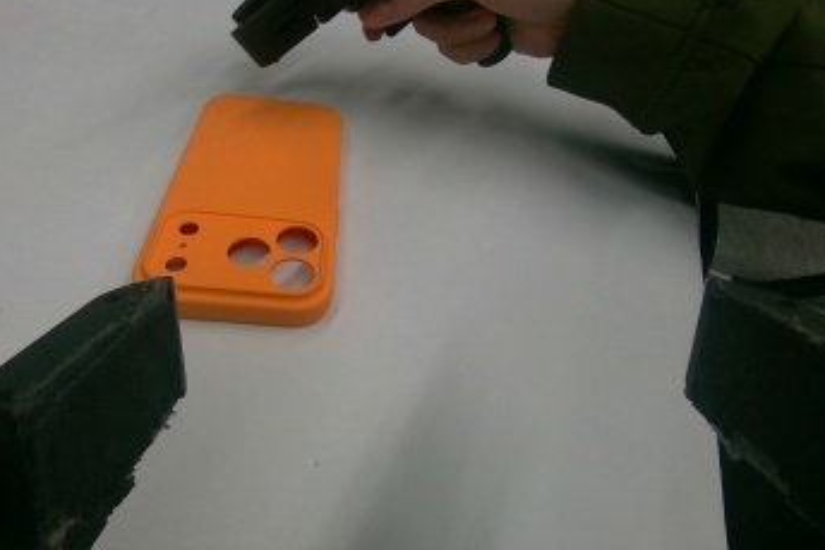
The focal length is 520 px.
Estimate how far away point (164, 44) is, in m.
0.341
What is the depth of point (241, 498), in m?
0.156
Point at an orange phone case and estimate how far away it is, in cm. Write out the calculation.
Pixel: (241, 236)
Edge pixels: (164, 202), (336, 216)
Size in pixels = √((336 − 164)² + (216 − 202)²) = 173 px
True size ≈ 7.3 cm
Depth = focal length × true size / size in pixels = 520 × 7.3 / 173 = 21.9 cm
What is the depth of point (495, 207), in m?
0.275
